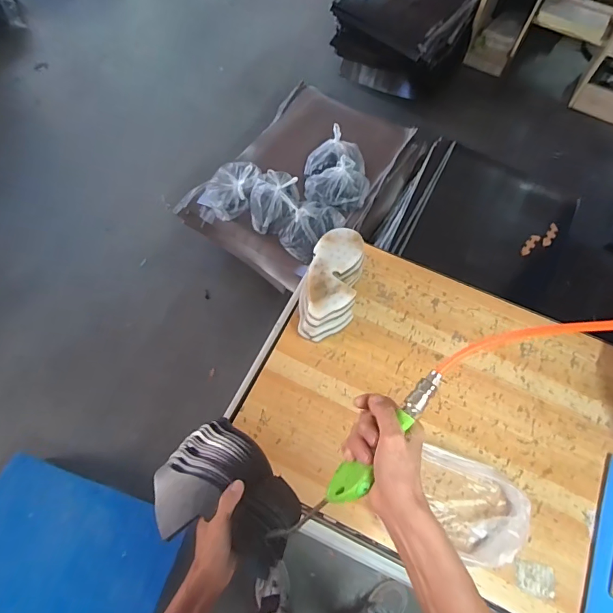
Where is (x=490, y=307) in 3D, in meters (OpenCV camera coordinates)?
(0.435, 0.002, 1.002)

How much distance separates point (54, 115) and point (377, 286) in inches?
79.97

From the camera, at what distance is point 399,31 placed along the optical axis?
220.7 centimetres

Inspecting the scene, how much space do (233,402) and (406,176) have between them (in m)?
1.423

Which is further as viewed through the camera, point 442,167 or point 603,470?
point 442,167

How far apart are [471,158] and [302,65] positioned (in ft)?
4.106

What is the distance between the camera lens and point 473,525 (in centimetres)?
77.5

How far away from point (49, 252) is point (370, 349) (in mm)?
1507

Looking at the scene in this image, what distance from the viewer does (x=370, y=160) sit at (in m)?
1.859

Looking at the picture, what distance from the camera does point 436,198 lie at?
1.733 m

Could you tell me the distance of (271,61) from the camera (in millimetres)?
2585

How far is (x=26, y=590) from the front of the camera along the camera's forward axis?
115.0 cm

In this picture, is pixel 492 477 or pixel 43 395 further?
pixel 43 395

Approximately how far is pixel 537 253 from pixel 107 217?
1820 millimetres

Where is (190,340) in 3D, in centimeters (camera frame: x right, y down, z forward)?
(-46.7, 13.6, 170.8)

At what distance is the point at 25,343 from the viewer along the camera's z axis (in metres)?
1.644

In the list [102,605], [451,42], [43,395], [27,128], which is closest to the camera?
[102,605]

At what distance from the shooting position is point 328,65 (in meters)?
2.471

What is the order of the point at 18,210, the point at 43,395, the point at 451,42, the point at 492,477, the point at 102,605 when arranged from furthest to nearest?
the point at 451,42 → the point at 18,210 → the point at 43,395 → the point at 102,605 → the point at 492,477

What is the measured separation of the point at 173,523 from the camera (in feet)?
1.904

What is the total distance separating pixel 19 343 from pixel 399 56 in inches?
88.90

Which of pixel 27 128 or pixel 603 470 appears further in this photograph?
pixel 27 128

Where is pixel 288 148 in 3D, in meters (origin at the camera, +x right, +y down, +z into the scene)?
(-0.078, -0.684, 1.834)
